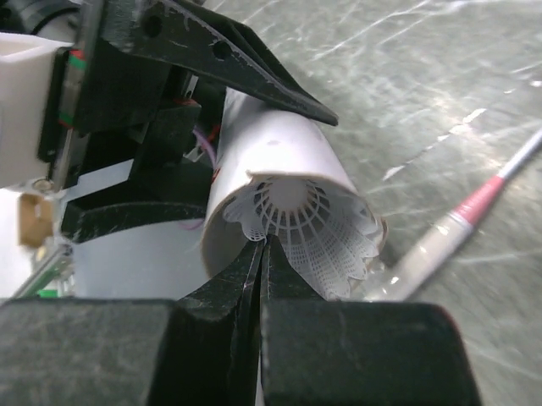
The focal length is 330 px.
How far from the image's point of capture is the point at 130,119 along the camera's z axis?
157 millimetres

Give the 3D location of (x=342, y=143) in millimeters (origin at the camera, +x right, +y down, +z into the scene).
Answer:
(75, -67, 383)

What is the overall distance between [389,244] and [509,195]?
0.359 feet

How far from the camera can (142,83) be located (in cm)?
15.0

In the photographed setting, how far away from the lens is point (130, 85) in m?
0.144

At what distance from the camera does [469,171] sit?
299mm

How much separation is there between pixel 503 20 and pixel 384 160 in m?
0.167

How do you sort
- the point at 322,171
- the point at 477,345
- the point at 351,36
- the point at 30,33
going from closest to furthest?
the point at 322,171 → the point at 30,33 → the point at 477,345 → the point at 351,36

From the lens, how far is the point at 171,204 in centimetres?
17.9

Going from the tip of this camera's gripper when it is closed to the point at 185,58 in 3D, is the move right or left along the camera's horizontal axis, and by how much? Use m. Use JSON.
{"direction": "left", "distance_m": 0.032}

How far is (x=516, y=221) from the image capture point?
27.1 cm

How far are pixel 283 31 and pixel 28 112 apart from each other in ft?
1.402

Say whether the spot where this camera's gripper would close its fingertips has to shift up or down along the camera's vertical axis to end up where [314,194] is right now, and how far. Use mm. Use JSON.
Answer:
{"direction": "up", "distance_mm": 22}

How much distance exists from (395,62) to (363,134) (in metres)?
0.087

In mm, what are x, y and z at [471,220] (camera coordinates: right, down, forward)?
(160, 16, 273)

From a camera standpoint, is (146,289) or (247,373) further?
(146,289)

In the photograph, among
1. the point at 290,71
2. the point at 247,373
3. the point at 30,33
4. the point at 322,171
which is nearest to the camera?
the point at 247,373

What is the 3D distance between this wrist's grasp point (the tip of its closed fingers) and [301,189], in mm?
32

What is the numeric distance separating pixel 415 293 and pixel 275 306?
0.307 metres

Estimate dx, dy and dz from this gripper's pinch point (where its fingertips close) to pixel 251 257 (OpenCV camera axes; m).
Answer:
(-0.003, 0.001, -0.037)

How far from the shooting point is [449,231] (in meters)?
0.277

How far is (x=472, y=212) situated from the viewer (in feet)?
0.895

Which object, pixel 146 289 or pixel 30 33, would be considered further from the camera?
pixel 146 289

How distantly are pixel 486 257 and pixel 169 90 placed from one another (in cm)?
27.7

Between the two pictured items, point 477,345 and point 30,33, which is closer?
point 30,33

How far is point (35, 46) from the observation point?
0.385ft

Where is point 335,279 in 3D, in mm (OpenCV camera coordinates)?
(25, 34, 145)
